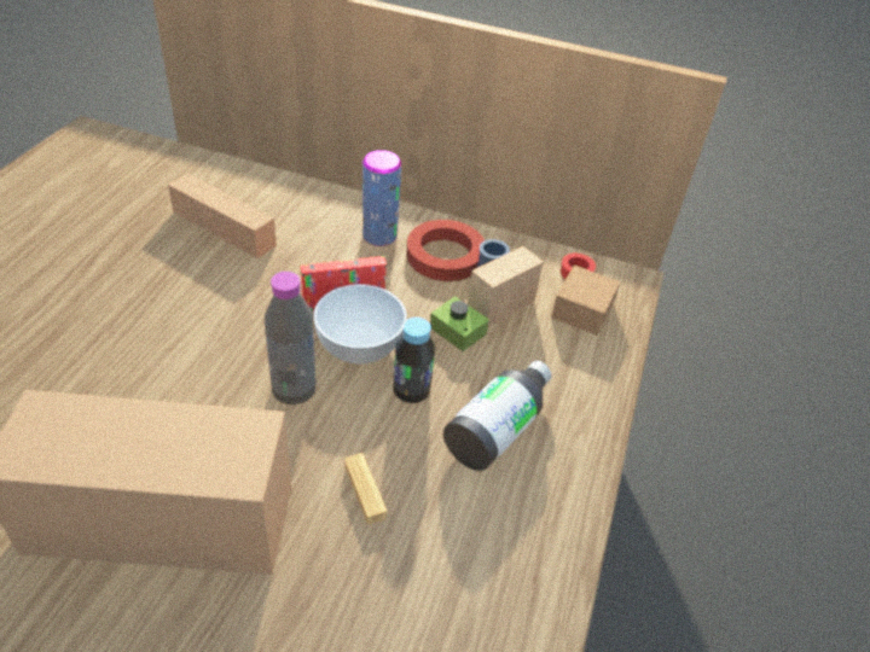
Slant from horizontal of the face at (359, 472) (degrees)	1
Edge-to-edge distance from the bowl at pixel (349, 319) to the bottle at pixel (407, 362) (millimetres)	17
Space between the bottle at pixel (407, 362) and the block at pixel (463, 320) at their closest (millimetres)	70
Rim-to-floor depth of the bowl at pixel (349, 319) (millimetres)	48
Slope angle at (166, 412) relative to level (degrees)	0
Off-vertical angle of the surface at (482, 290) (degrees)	0
